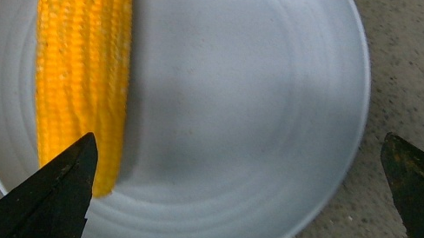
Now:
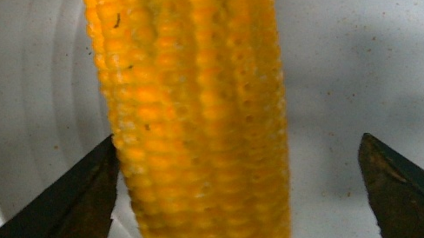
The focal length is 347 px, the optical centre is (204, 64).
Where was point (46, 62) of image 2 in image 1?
[20, 41]
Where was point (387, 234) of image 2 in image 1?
on the gripper
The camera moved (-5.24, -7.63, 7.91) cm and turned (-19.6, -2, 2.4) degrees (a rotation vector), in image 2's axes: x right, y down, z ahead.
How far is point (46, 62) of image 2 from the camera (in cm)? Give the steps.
In image 1: (20, 41)
Lens distortion: small
With the camera's turn undone = (20, 41) rotated by (19.6, 2, -2.4) degrees = (18, -76)
Parallax in y = -76 − 62 = -138 px
Pixels from centre = -76 − 64 = -140 px
Depth = (focal length × move down − pixels from centre × move ahead) ÷ parallax = (347 × (-7.63) − (-140) × 7.91) ÷ (-138) = (-2647.61 − (-1107.4)) ÷ (-138) = -1540.21 ÷ (-138) = 11.2 cm
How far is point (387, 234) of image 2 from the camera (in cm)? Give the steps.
In image 1: it moves with the camera, so can't triangulate
Depth by eye ≈ 8.8 cm
